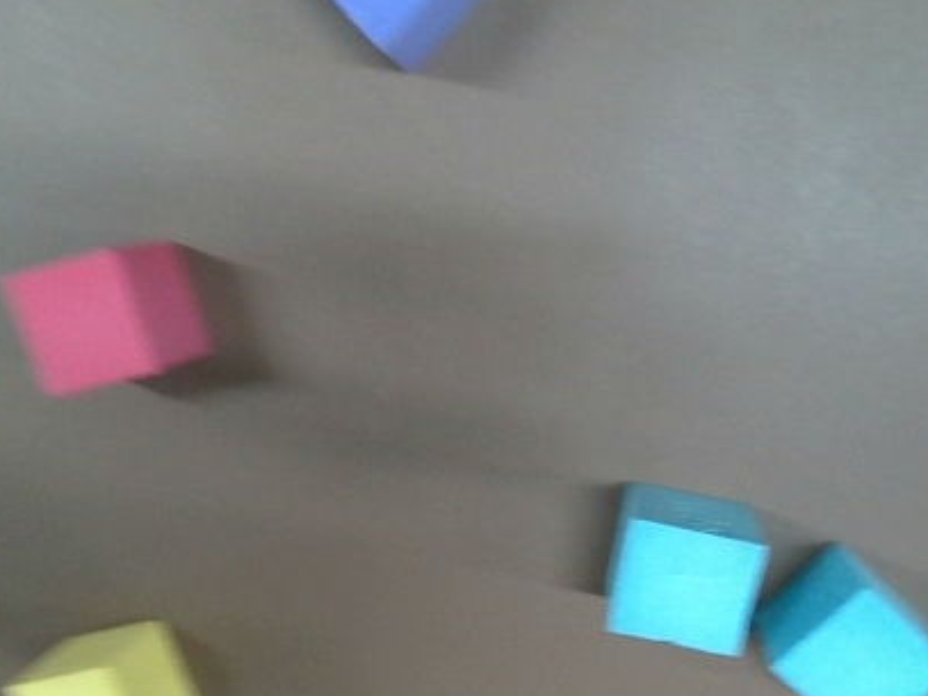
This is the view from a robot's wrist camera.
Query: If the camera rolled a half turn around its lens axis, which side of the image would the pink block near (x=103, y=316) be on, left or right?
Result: right
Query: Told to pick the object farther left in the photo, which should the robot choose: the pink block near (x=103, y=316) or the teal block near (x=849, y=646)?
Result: the pink block
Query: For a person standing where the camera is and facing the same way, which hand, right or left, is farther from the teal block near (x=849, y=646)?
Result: left
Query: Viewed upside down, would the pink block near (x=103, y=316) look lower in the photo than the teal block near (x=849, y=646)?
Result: yes
